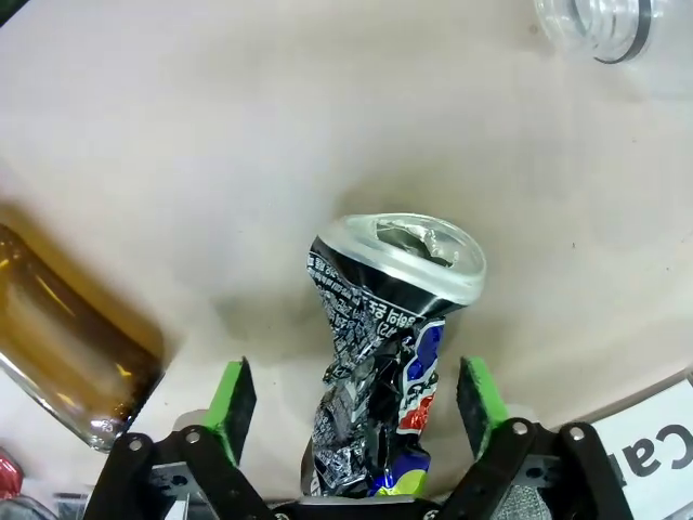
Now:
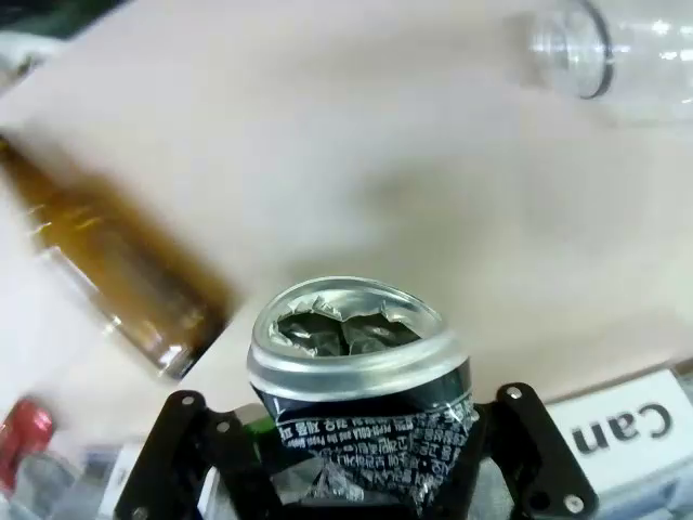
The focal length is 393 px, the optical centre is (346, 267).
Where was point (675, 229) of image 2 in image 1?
out of view
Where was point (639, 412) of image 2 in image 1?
[658, 436]
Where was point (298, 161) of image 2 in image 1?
[225, 174]
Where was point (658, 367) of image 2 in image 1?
[676, 379]
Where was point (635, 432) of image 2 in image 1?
[654, 462]
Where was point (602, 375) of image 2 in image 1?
[614, 396]
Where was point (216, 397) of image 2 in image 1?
hidden
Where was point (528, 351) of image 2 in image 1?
[531, 382]
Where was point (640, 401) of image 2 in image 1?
[659, 424]
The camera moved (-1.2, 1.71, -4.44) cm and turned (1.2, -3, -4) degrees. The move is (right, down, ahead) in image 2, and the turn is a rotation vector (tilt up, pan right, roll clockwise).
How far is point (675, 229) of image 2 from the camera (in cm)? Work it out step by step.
Match in image 1: out of view, so can't triangulate
Depth ~ 17.4 cm
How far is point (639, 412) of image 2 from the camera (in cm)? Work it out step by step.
Match in image 1: (658, 436)
Lens distortion: too large to triangulate
Depth ~ 18.7 cm
